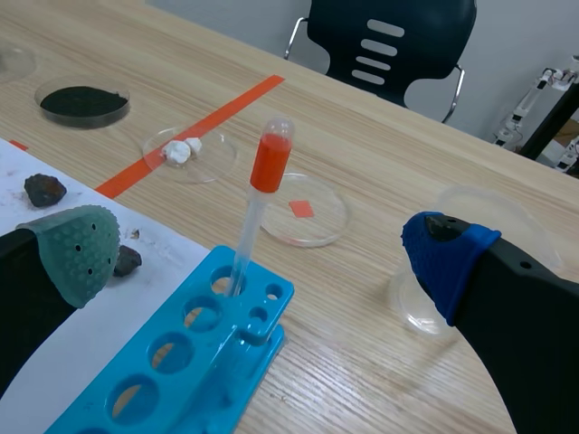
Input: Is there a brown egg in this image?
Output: nope
